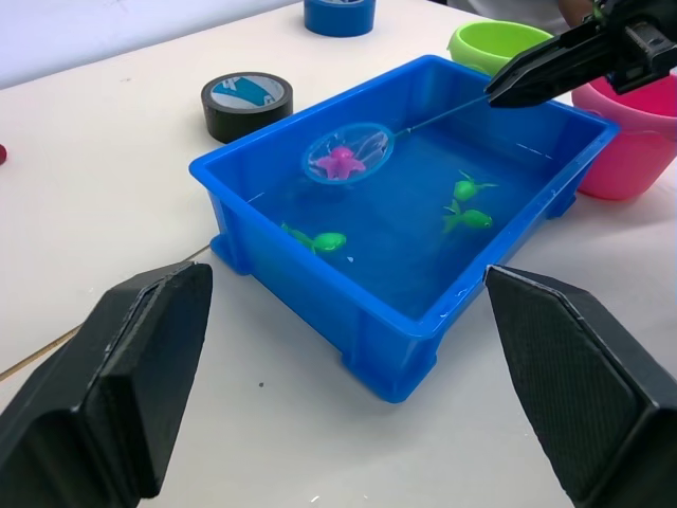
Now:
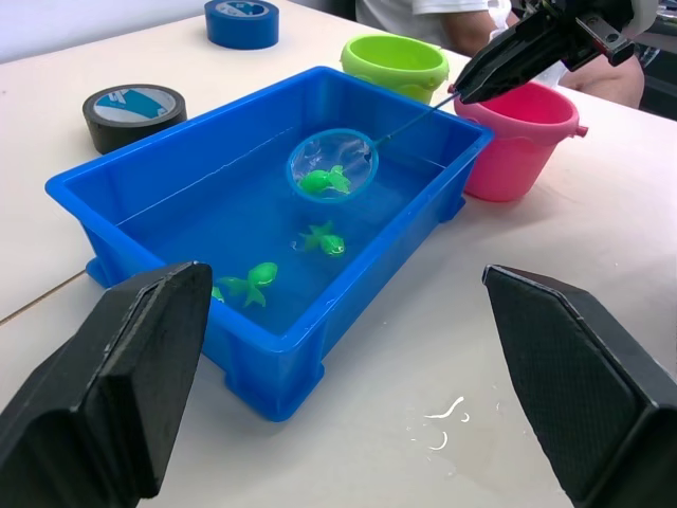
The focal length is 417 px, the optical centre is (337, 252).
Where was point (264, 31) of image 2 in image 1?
[361, 18]
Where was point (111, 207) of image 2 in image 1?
[237, 189]
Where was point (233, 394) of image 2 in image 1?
[348, 372]
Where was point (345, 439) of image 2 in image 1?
[456, 427]
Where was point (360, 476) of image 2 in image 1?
[472, 465]
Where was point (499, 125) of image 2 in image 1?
[626, 118]
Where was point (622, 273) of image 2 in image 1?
out of view
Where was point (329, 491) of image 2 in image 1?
[442, 475]
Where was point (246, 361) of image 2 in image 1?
[372, 342]
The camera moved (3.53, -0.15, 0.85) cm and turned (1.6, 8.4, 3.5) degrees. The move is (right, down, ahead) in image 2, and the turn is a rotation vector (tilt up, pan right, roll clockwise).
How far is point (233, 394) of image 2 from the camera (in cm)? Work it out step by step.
Same point in image 1: (348, 372)
Lens distortion: small
Without the rotation = (348, 372) rotated by (-1.6, -8.4, -3.5) degrees = (294, 386)
Parallax in x = 294 - 233 = 61 px
Pixels from centre = 294 - 337 = -43 px
Depth = (focal length * move right - pixels from centre * move ahead) / parallax = (417 * 3.53 - (-43) * 0.85) / 61 = (1472.01 - (-36.55)) / 61 = 1508.56 / 61 = 24.7 cm
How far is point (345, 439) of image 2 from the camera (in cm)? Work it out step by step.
Same point in image 1: (456, 427)
Lens distortion: small
Without the rotation = (456, 427) rotated by (-1.6, -8.4, -3.5) degrees = (404, 429)
Parallax in x = 404 - 345 = 59 px
Pixels from centre = 404 - 337 = 67 px
Depth = (focal length * move right - pixels from centre * move ahead) / parallax = (417 * 3.53 - 67 * 0.85) / 59 = (1472.01 - 56.95) / 59 = 1415.06 / 59 = 24.0 cm
